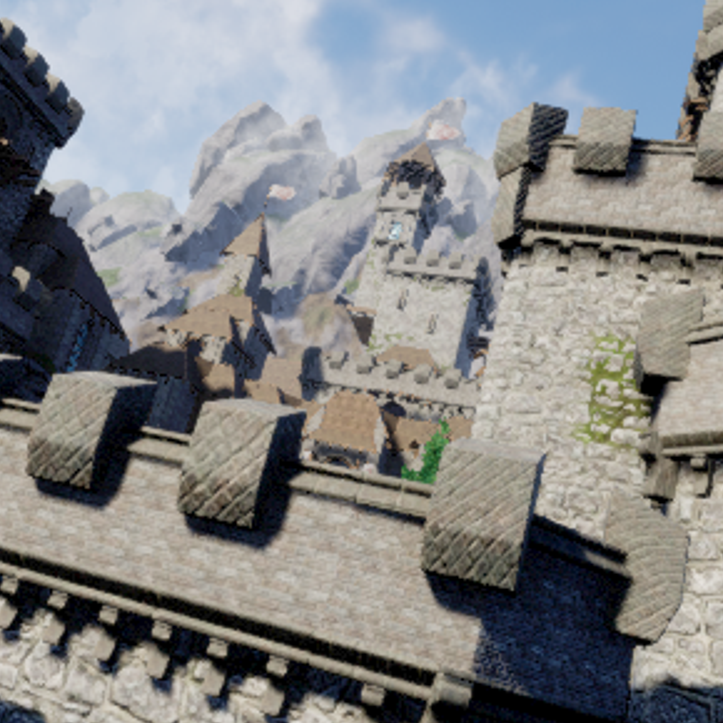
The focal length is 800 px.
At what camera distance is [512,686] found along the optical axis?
1141 cm

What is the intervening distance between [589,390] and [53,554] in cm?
1337

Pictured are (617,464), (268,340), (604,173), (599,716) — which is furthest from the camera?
(268,340)

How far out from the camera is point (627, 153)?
21.8m

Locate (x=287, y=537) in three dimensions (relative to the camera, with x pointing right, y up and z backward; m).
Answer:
(-1.17, -2.77, -12.28)

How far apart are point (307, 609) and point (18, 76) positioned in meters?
50.4

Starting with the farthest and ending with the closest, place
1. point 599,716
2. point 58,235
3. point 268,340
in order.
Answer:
point 268,340
point 58,235
point 599,716

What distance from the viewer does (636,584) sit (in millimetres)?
12682

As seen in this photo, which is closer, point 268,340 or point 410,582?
point 410,582

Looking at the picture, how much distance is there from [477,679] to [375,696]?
1477 mm

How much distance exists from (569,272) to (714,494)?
24.1 feet

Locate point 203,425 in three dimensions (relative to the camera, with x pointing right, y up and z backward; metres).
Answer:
(-2.58, -1.05, -12.76)

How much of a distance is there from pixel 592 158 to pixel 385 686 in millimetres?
15847

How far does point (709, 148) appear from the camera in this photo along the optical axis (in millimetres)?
21248

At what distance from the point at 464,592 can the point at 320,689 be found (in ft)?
8.75

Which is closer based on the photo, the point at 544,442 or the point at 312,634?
the point at 312,634

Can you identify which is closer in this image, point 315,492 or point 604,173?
point 315,492

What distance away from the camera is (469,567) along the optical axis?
11.1 metres

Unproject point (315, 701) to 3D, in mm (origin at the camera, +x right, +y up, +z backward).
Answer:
(-707, -5135, -11719)

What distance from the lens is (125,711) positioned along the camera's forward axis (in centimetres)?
1224

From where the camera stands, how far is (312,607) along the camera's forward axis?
38.7 ft

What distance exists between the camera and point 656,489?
17508mm

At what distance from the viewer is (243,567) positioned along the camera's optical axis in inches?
482
